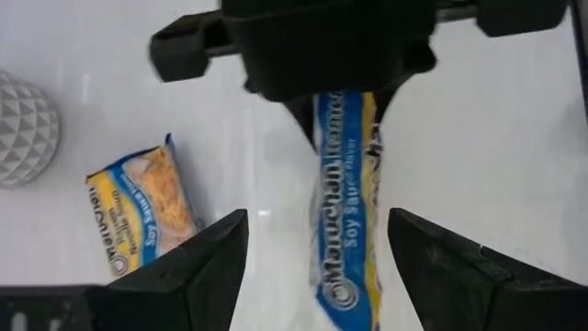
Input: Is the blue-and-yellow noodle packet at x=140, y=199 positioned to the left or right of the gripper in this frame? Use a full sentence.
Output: To line up with the blue-and-yellow noodle packet at x=140, y=199, the gripper must shift left.
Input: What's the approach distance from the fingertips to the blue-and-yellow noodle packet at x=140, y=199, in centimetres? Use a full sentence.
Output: The gripper's remaining advance to be level with the blue-and-yellow noodle packet at x=140, y=199 is 17.3 cm.
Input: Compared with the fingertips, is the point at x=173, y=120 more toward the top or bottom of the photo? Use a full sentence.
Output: The point at x=173, y=120 is closer to the top edge than the fingertips.
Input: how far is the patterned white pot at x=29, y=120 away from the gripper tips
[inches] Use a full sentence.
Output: The patterned white pot at x=29, y=120 is located 13.6 in from the end effector's fingertips.
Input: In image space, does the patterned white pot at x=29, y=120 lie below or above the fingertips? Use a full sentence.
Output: The patterned white pot at x=29, y=120 appears above the fingertips in the picture.
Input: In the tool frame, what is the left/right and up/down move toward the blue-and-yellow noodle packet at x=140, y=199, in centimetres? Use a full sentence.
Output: To line the gripper up with the blue-and-yellow noodle packet at x=140, y=199 in its own frame, it should move 16.9 cm to the left and 7.6 cm down.
